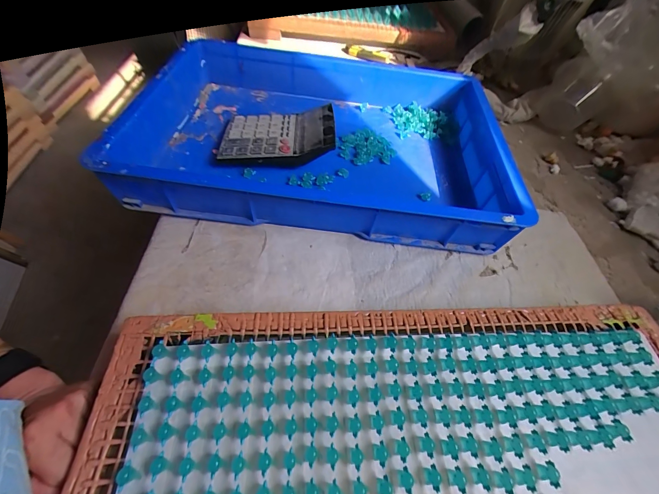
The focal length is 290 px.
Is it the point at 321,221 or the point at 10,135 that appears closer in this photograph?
the point at 321,221

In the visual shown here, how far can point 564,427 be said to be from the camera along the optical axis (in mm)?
284

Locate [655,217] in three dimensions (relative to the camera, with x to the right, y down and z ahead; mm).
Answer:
(573, -51, 507)

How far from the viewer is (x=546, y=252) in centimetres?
47.8

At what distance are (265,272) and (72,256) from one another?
4.098ft

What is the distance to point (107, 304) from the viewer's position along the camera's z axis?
1113 mm

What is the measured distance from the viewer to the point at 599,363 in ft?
1.022

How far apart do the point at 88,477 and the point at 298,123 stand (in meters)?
0.525

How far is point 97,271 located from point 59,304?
0.529 feet

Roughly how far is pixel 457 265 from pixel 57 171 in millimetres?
1773

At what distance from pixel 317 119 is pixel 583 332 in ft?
1.632

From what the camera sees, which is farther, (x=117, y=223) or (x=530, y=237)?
(x=117, y=223)

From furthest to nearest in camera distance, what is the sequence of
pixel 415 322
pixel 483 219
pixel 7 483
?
pixel 483 219 → pixel 415 322 → pixel 7 483

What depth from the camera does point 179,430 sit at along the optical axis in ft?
0.835

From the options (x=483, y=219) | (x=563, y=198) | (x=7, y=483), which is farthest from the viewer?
(x=563, y=198)

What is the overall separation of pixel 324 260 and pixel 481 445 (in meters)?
0.274

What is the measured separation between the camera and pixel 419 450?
0.872 ft

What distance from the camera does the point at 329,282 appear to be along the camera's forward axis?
40.8cm

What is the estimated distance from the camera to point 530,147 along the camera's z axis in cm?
64.1

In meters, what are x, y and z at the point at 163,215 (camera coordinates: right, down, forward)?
(-0.254, -0.049, 0.442)

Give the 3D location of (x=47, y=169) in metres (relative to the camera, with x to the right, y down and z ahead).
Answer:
(-1.314, -0.361, 1.350)

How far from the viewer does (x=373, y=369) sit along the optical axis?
11.32 inches
